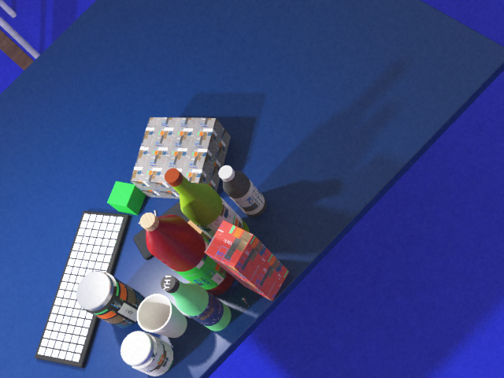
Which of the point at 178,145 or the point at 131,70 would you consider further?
the point at 131,70

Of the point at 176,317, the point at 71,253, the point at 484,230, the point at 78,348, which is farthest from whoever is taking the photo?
the point at 484,230

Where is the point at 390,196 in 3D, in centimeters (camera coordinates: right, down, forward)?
(45.7, 2.5, 237.2)

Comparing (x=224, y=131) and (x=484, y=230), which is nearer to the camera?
(x=224, y=131)

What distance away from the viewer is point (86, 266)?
1659mm

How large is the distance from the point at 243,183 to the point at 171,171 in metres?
0.195

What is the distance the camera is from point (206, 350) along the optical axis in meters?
1.481

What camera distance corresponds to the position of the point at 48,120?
75.88 inches

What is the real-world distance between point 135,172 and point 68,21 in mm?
1922

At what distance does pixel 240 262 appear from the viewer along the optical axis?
131.2 cm

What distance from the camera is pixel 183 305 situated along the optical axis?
53.58 inches

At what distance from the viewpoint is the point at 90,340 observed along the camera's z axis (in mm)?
1578

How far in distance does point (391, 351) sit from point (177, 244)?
1073 mm

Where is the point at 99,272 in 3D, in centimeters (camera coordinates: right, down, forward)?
(-31.4, 17.3, 148.8)

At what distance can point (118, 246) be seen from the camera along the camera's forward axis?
1655 millimetres

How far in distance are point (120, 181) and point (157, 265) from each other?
0.258m

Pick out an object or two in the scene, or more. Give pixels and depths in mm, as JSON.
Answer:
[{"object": "keyboard", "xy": [65, 313], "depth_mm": 1625}, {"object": "jar", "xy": [109, 298], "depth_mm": 1462}]

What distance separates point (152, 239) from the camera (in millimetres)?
1312
